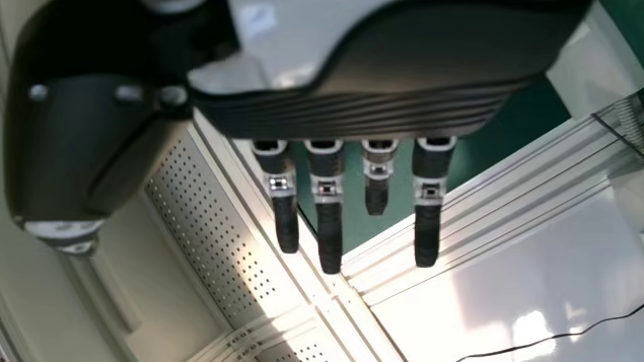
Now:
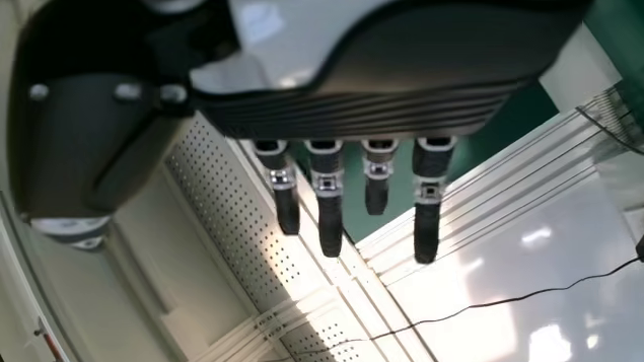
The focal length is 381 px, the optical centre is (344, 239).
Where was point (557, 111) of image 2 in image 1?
[569, 115]
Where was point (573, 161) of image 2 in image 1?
[585, 174]
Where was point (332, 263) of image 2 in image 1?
[310, 280]
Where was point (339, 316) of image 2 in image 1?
[318, 337]
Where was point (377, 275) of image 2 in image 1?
[360, 294]
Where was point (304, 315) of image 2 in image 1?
[281, 334]
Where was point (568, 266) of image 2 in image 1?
[574, 289]
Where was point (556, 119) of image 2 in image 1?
[568, 124]
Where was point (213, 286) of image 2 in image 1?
[182, 301]
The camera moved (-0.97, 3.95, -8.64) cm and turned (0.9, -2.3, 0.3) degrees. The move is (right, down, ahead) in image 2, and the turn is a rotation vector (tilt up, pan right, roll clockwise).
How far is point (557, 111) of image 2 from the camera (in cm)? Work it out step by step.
Same point in image 1: (569, 115)
Lens distortion: too large to triangulate
Depth by eye ~ 54.5 cm
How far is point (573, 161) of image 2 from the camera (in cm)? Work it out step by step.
Same point in image 1: (585, 174)
Lens distortion: too large to triangulate
Depth by eye ~ 56.1 cm
